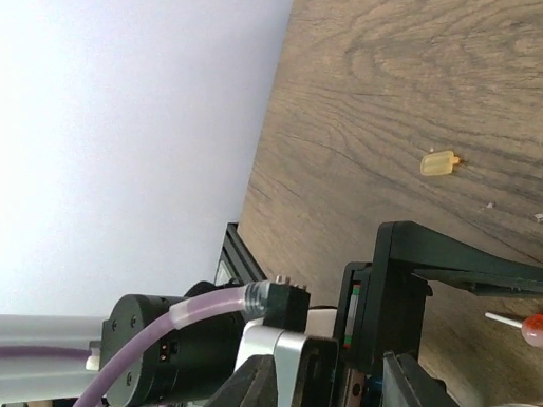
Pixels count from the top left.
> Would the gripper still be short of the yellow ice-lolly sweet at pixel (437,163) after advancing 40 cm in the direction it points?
no
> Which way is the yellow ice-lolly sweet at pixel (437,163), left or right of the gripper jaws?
right
